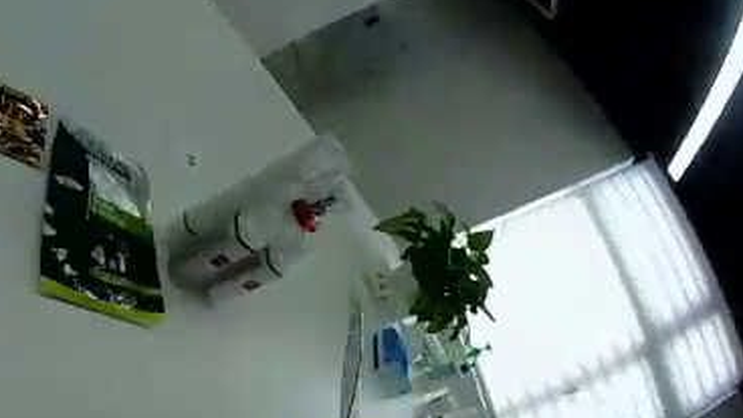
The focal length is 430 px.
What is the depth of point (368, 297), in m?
1.11
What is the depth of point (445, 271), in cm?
113.2
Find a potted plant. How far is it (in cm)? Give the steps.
Location: (447, 257)
Edges: (431, 218), (458, 332)
Size in pixels = √((458 − 431)² + (332 − 218)²) = 117 px
Real size ≈ 33.8 cm
Distance = focal length × real size / size in pixels = 430 × 33.8 / 117 = 124.2 cm
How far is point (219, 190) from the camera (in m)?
0.53
